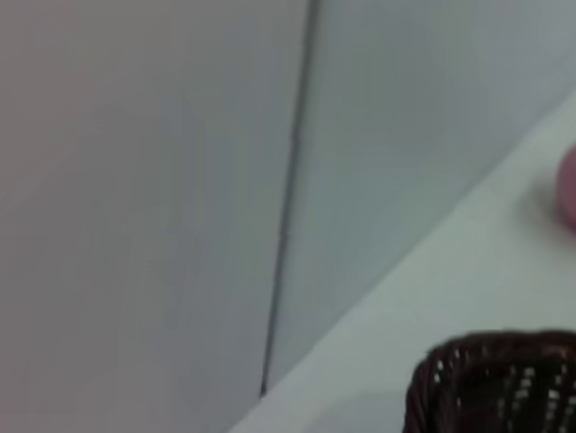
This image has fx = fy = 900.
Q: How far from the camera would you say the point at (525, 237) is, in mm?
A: ~608 mm
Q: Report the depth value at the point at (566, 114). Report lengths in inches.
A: ~27.9 in
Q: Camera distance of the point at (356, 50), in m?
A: ~0.364 m
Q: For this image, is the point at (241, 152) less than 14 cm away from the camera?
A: no
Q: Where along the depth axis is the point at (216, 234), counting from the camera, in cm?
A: ~35.8 cm
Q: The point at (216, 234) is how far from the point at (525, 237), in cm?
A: ~31.4 cm
